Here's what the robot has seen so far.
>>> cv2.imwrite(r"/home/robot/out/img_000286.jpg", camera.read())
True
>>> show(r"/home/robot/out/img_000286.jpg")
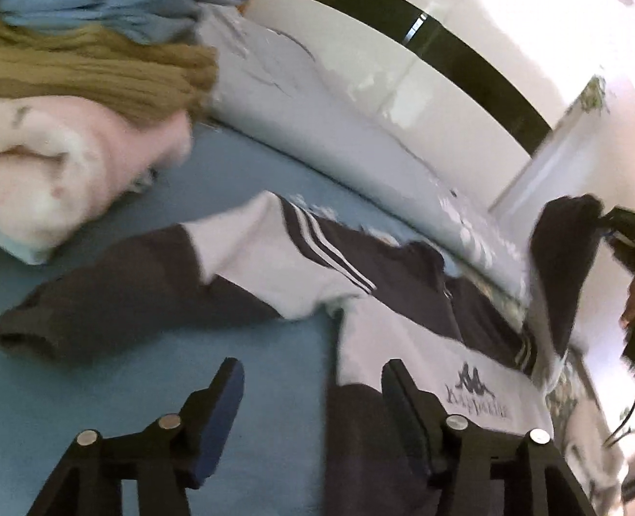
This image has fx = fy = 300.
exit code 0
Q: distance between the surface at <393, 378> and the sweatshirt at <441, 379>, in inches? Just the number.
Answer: 9.1
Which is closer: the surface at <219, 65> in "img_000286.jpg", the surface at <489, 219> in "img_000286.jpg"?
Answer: surface at <219, 65> in "img_000286.jpg"
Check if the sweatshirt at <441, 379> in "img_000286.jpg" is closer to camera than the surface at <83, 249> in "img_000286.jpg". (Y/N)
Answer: N
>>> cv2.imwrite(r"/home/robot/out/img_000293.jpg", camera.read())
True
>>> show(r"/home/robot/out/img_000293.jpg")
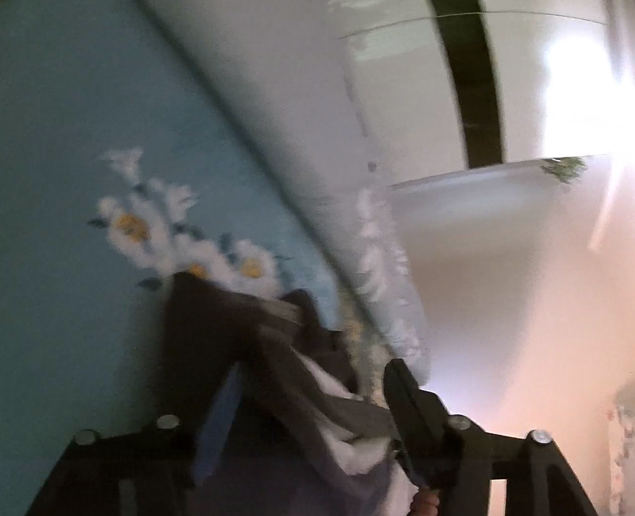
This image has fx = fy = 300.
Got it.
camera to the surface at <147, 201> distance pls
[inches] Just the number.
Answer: 7.2
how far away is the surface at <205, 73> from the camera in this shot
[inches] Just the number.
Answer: 9.9
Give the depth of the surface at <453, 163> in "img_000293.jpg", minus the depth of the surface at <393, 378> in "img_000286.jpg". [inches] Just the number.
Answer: 63.8
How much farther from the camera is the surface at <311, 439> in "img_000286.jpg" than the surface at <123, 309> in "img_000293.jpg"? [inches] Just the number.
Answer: 1.4
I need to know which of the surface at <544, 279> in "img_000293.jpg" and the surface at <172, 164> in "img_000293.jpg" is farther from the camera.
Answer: surface at <544, 279> in "img_000293.jpg"
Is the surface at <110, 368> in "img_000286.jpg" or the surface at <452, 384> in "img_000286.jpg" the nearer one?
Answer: surface at <110, 368> in "img_000286.jpg"
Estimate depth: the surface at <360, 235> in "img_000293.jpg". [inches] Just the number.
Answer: 19.1
